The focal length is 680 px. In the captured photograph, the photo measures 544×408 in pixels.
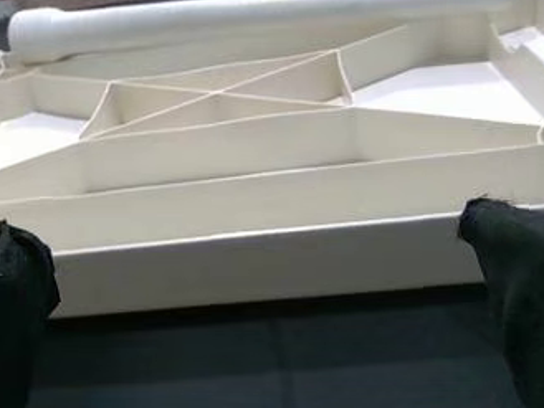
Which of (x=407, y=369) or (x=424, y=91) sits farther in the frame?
(x=424, y=91)

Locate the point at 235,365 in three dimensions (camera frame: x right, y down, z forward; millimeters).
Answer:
(-14, 61, 260)

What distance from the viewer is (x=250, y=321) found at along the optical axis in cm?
28.0

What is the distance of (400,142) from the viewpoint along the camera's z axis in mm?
354

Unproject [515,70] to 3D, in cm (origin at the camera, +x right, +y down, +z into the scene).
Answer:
(15.7, -8.7, 45.0)

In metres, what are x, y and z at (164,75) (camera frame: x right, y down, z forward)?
(-0.077, -0.092, 0.478)

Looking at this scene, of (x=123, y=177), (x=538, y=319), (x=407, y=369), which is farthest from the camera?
(x=123, y=177)

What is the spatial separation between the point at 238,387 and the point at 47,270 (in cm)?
16.2

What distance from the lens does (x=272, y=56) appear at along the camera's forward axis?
0.499 meters

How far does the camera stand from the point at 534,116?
1.296ft

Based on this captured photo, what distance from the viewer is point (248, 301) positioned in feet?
0.934

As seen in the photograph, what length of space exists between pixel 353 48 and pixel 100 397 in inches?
11.74

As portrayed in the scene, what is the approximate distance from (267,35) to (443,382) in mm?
323

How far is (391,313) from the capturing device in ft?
0.899

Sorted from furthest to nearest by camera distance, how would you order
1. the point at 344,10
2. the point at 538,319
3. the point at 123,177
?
the point at 344,10, the point at 123,177, the point at 538,319

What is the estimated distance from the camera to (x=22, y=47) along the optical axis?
52.9cm

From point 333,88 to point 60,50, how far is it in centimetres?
22.8

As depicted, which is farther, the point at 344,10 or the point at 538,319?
the point at 344,10

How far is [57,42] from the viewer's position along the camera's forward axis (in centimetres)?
52.5

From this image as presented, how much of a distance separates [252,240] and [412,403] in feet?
0.273

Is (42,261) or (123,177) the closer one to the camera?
(42,261)

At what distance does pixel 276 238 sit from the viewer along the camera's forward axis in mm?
268
